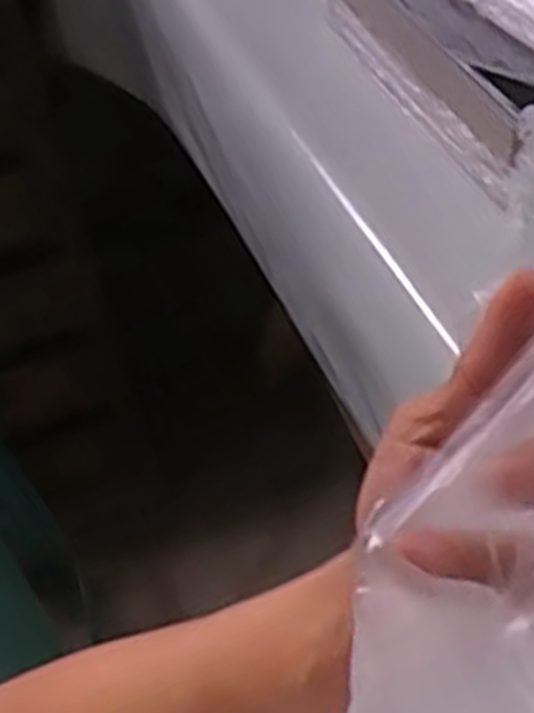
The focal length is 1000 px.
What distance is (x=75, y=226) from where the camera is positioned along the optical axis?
4.316ft

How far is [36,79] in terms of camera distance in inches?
48.10

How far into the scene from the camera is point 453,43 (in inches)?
24.34

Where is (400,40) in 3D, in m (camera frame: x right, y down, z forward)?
(0.087, -0.205, 0.665)

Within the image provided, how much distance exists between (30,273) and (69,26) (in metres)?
0.319

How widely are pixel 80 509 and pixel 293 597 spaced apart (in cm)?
124.2

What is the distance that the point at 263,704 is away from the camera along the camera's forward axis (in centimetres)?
29.7

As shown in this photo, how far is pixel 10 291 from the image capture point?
133.9 cm

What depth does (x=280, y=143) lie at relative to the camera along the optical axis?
0.803m

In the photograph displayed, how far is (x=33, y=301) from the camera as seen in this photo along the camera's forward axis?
4.454ft

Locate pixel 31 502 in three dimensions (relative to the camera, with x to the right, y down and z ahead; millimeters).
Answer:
(-309, 194, 1320)

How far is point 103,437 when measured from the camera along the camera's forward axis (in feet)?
4.884

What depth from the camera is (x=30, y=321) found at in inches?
53.97

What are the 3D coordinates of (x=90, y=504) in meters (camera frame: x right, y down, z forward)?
(-0.265, 0.225, 1.511)
